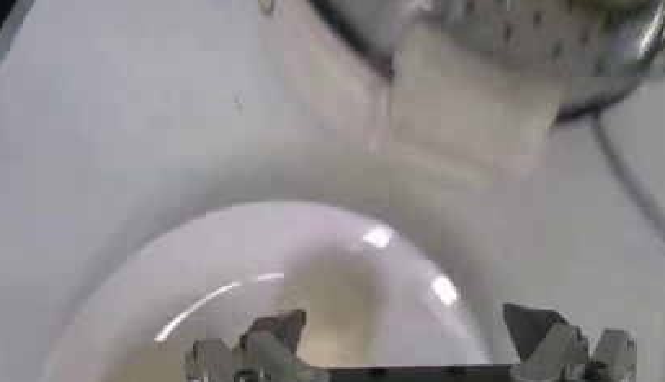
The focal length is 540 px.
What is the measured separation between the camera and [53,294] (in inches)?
15.12

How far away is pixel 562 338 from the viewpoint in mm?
177

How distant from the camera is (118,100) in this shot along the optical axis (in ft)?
1.373

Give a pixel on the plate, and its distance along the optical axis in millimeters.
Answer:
[258,302], 401 millimeters

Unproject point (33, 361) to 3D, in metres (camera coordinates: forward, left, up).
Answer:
(0.374, 0.196, -0.113)

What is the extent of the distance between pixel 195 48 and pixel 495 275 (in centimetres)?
30.7

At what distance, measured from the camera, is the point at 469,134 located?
0.255m

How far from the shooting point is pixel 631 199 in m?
0.487

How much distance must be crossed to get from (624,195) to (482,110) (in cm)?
31.7

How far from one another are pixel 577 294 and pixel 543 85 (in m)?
0.282

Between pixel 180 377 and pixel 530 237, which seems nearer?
pixel 180 377

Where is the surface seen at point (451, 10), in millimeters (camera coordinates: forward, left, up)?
(313, -71, 106)

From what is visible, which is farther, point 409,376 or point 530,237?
point 530,237

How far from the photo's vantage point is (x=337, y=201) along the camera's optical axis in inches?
17.08

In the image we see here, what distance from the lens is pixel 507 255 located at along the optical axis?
45.3 cm

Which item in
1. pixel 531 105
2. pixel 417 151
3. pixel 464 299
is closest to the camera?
pixel 531 105

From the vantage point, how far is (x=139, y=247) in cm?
40.0

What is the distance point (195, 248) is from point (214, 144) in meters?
0.085
